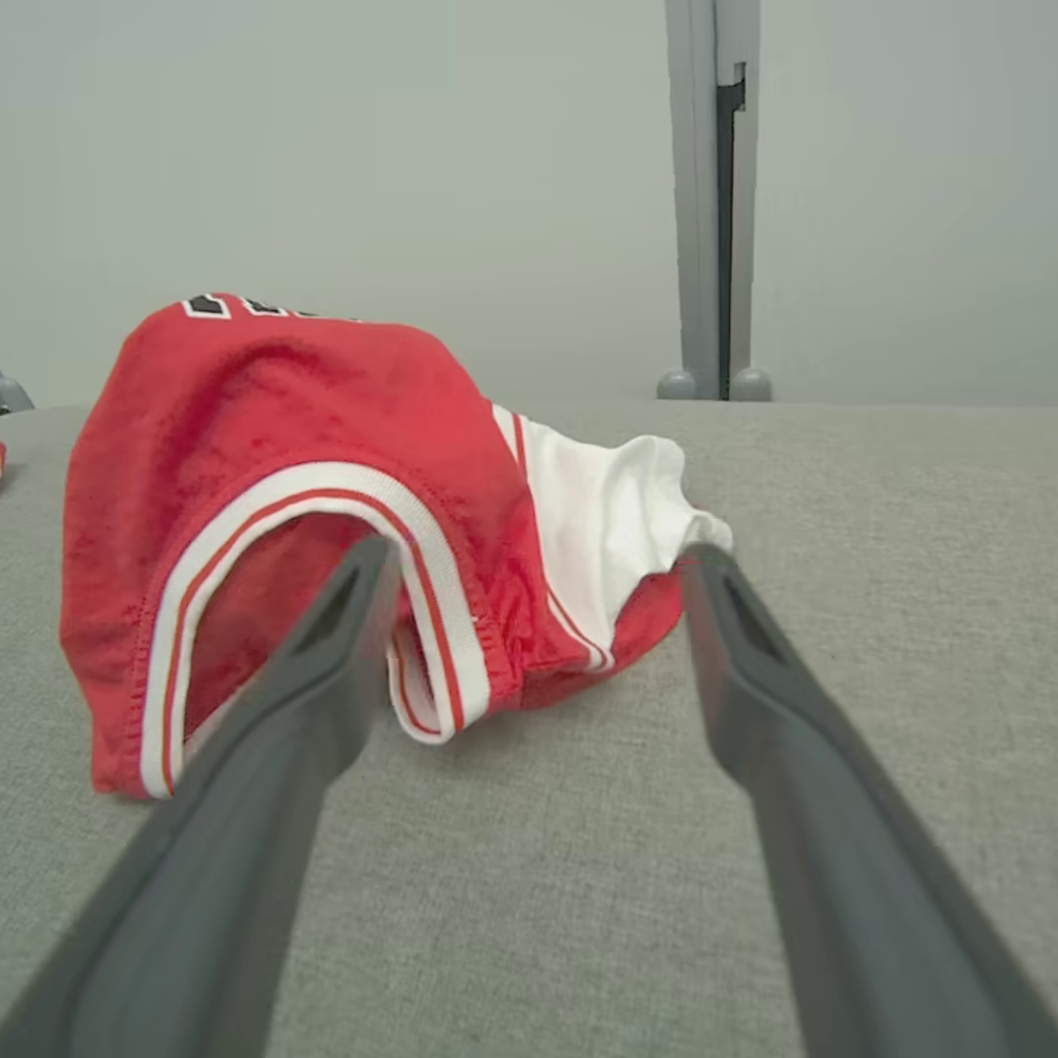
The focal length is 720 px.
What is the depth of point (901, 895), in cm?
6.0
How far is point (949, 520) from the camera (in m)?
0.302
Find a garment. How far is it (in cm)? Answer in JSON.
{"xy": [297, 431], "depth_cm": 20.6}
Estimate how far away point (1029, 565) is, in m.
0.274
